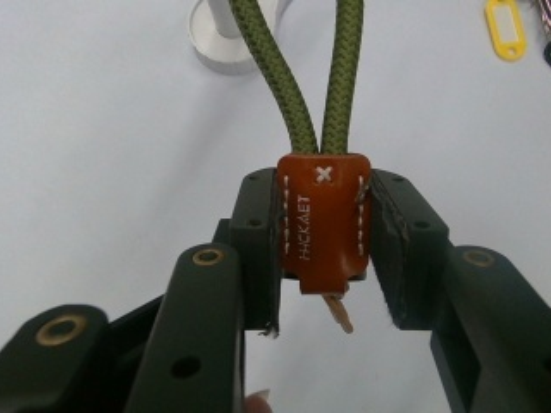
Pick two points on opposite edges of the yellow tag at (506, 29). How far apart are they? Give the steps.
Physical size ≈ 2.1 cm
Opposite edges: (491, 33), (520, 26)
Size in the image = √((520 − 491)² + (33 − 26)²) = 30 px
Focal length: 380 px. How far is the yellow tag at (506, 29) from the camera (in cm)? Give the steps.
Distance = focal length × physical size / size in the image = 380 × 2.1 / 30 = 26.6 cm
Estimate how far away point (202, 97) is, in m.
0.250
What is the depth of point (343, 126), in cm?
9.3
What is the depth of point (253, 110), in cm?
24.9
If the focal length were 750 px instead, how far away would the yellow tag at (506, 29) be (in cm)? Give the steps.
Distance = focal length × physical size / size in the image = 750 × 2.1 / 30 = 52.5 cm
